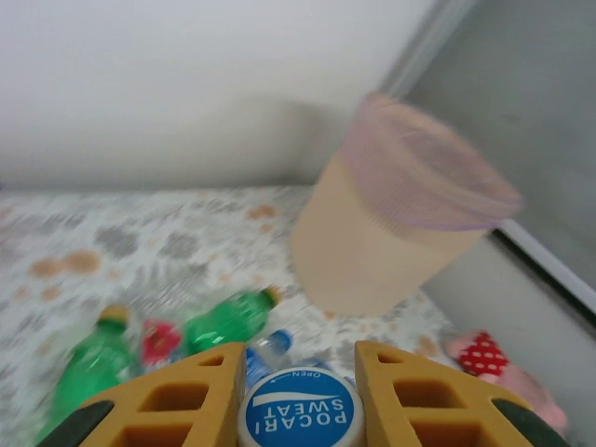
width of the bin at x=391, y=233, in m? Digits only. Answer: 0.241
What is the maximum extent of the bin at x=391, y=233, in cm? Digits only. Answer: 38.8
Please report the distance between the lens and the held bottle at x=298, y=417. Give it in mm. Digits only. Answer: 72
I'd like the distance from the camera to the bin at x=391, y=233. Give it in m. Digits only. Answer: 0.495
